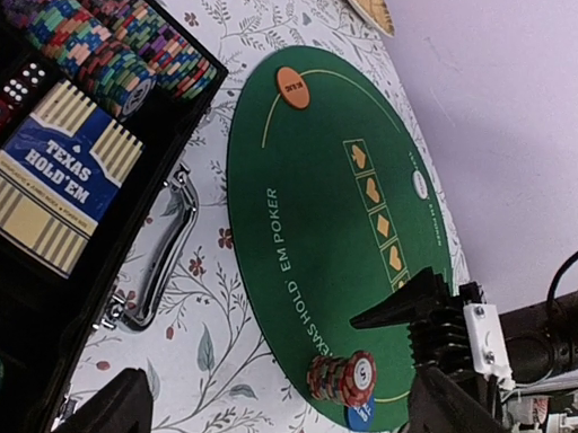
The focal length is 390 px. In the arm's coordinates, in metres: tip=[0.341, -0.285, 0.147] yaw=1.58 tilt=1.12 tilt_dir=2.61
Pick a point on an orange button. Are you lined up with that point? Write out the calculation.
Orange button: pixel (291, 87)
Spot straight below the gripper: (95, 366)
Error right in the picture ~ 0.154 m
Error up in the picture ~ 0.280 m
Picture right, in the arm's axes = (cos(yaw), sin(yaw)) = (cos(1.58), sin(1.58)) = (-0.009, 1.000)
Picture up, in the arm's axes = (-sin(yaw), cos(yaw)) = (-1.000, -0.009)
Move = error right * picture right + error up * picture up = 0.154 * (-0.009, 1.000) + 0.280 * (-1.000, -0.009) = (-0.281, 0.151) m
Goal = tip + move = (0.341, -0.285) + (-0.281, 0.151) = (0.060, -0.134) m
Distance to move = sqrt((-0.281)**2 + 0.151**2) = 0.319 m
Lined up (within 0.02 m)? 0.319 >= 0.02, so no
